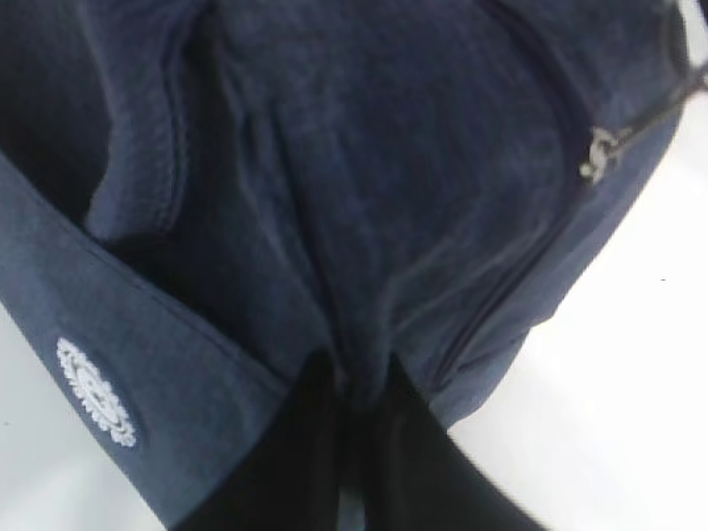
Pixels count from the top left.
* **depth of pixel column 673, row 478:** 21.4 cm
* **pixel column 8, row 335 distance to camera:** 20.9 cm
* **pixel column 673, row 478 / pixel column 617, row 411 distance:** 2.5 cm
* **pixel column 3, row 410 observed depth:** 19.9 cm
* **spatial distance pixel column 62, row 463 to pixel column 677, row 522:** 18.7 cm
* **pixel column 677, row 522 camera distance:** 20.9 cm
